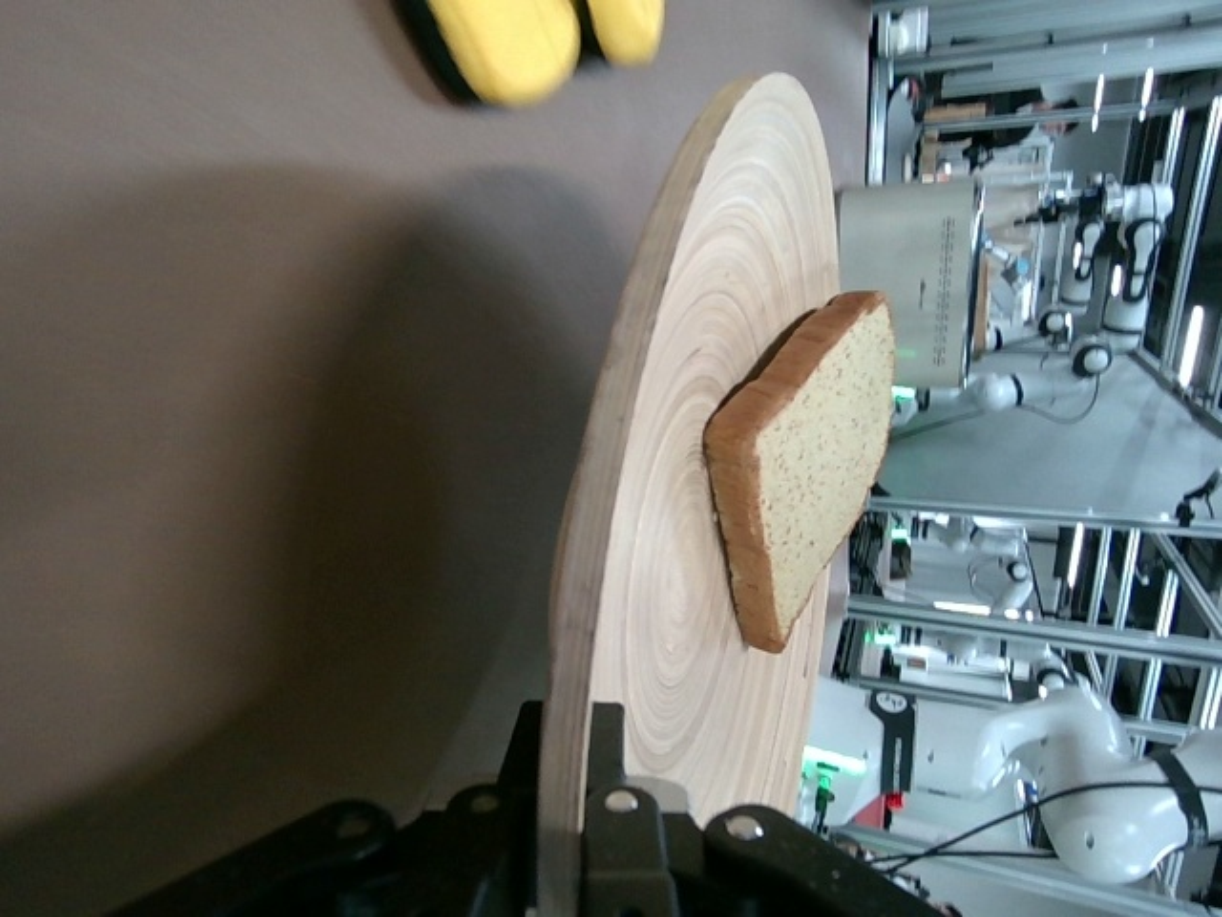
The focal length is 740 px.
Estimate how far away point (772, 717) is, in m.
0.320
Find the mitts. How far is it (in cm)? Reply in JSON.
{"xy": [526, 35], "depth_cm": 20.9}
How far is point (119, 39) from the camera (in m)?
0.122
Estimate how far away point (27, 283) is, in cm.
11.1
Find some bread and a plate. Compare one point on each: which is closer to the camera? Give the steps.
Bread: at (802, 461), depth ≈ 27.0 cm
Plate: at (659, 575), depth ≈ 22.4 cm
Compare the depths: 22.4 < 27.0
Closer: plate
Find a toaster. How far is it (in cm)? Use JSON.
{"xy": [907, 258], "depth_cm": 82.6}
